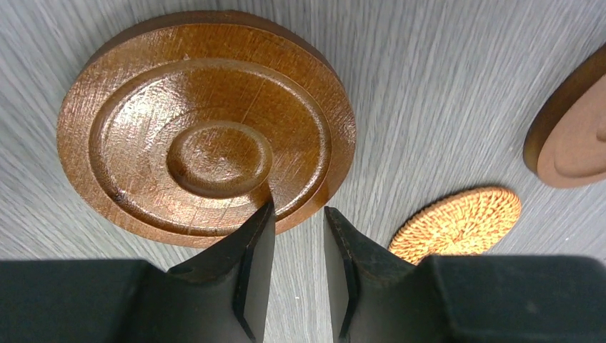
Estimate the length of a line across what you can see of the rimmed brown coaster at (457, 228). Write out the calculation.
Physical span ≈ 9.4 cm
Edge pixels: (392, 241), (520, 211)
Span in pixels = √((520 − 392)² + (241 − 211)²) = 131 px
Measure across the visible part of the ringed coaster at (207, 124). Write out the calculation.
Physical span ≈ 10.2 cm
Edge pixels: (59, 155), (347, 100)
Span in pixels = √((347 − 59)² + (155 − 100)²) = 293 px
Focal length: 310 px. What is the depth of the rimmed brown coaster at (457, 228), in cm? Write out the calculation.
Depth = focal length × physical span / span in pixels = 310 × 9.4 / 131 = 22.2 cm
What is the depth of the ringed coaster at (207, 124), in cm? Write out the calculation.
Depth = focal length × physical span / span in pixels = 310 × 10.2 / 293 = 10.8 cm
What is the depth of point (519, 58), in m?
0.131
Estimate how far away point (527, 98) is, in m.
0.148
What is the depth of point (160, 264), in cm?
17.6
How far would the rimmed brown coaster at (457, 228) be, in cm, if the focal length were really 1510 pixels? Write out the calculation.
Depth = focal length × physical span / span in pixels = 1510 × 9.4 / 131 = 108.4 cm
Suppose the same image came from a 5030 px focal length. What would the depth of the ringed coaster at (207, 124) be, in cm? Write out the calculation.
Depth = focal length × physical span / span in pixels = 5030 × 10.2 / 293 = 175.1 cm
